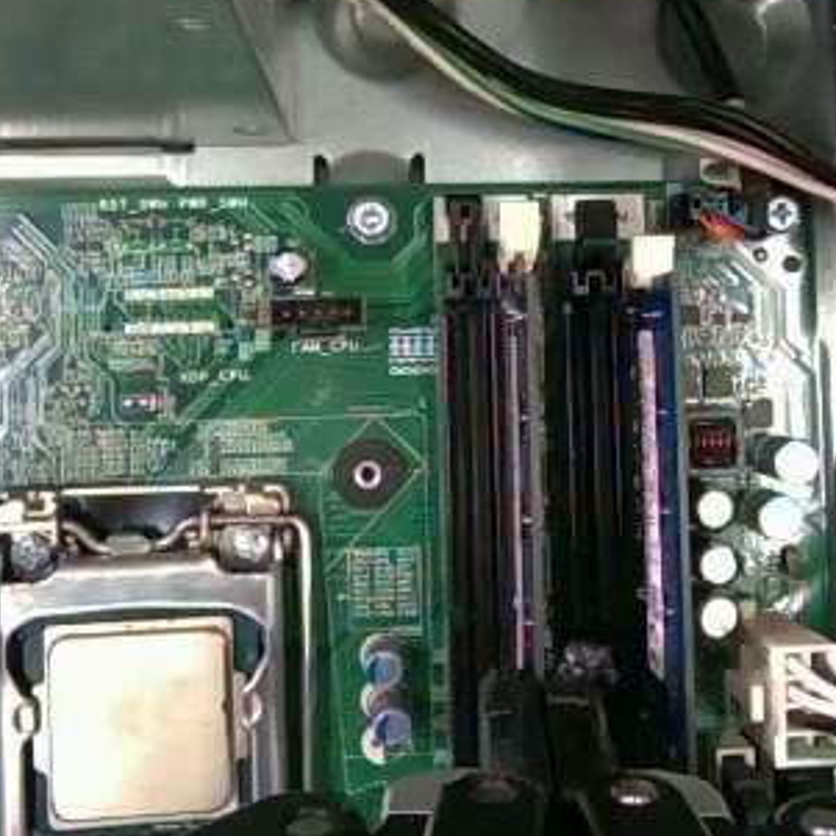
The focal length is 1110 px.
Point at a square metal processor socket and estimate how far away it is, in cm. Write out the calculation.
Position in the image: (134, 698)
Opposite edges: (133, 622), (139, 825)
Size in the image = √((139 - 133)² + (825 - 622)²) = 203 px
Real size ≈ 3.3 cm
Depth = focal length × real size / size in the image = 1110 × 3.3 / 203 = 18.0 cm
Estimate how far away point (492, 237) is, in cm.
18.8
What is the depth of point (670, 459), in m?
0.168
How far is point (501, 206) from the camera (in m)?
0.181
